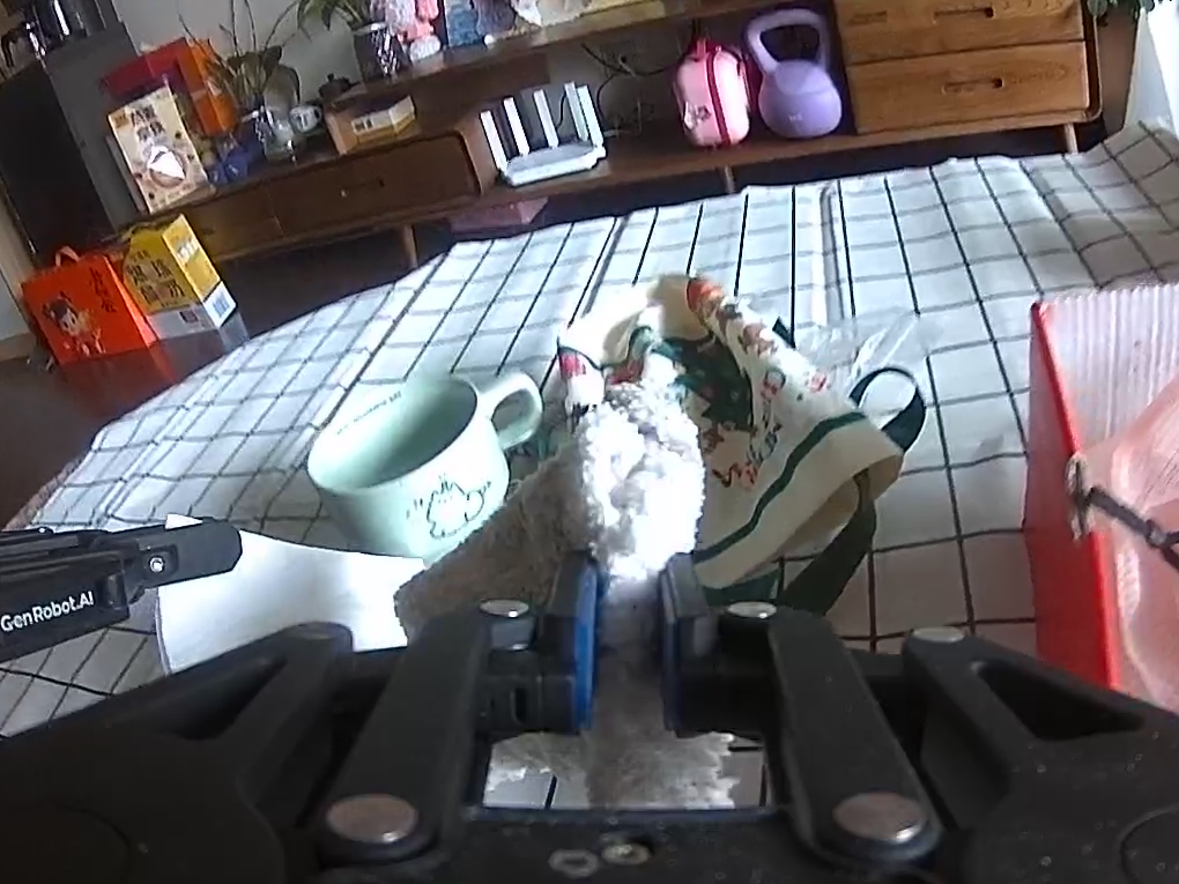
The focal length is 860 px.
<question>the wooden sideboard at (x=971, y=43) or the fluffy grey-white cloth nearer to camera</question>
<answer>The fluffy grey-white cloth</answer>
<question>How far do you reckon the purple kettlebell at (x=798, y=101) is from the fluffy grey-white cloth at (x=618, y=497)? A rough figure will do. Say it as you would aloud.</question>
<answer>One hundred sixty-nine centimetres</answer>
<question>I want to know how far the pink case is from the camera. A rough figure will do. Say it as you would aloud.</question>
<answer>One hundred seventy-two centimetres</answer>
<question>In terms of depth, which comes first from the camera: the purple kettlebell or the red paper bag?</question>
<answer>The purple kettlebell</answer>
